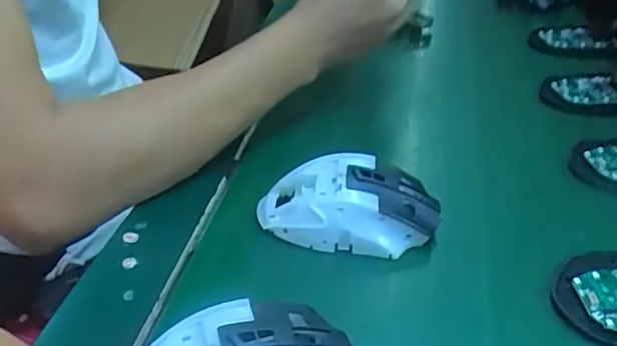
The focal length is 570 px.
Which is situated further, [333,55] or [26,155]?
[333,55]

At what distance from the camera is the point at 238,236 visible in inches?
14.71

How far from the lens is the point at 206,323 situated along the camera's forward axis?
0.905 feet

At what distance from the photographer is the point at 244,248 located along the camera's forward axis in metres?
0.37

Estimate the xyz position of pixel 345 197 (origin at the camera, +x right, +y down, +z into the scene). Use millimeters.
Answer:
(23, 15, 354)

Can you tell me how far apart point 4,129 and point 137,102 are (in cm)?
8.1

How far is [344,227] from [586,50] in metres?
0.41

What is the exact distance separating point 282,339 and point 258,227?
114 millimetres

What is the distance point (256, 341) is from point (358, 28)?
27.3cm

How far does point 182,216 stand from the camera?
38.7cm

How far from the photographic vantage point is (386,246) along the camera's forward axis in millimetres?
354

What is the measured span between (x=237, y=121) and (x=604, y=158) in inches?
10.90

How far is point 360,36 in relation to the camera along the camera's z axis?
1.508 ft

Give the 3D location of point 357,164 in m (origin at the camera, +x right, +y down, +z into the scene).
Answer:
(0.032, -0.006, 0.376)

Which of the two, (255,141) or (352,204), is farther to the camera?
(255,141)

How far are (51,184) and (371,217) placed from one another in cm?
19.5

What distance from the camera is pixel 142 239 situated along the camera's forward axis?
370 mm

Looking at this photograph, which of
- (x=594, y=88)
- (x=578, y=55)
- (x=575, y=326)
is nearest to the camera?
(x=575, y=326)

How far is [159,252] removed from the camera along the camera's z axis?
0.36m

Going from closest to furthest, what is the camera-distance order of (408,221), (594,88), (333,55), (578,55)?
(408,221) → (333,55) → (594,88) → (578,55)

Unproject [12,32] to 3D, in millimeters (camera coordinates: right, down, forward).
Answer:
(-187, -89, 360)

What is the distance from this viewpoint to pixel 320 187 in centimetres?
36.7

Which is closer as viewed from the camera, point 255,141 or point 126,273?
point 126,273
